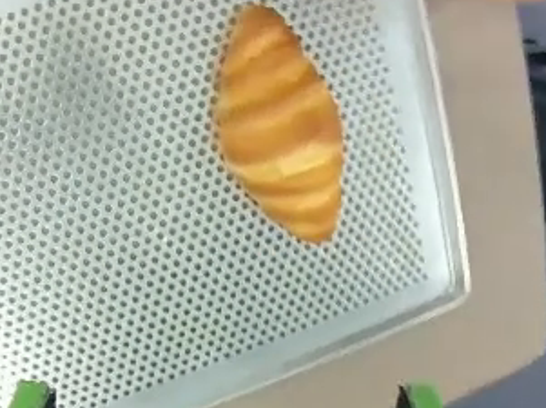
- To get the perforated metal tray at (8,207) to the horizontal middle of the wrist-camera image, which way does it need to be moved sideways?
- right
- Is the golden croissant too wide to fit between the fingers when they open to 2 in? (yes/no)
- yes
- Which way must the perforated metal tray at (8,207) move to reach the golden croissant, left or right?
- right
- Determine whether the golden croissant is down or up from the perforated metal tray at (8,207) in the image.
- up
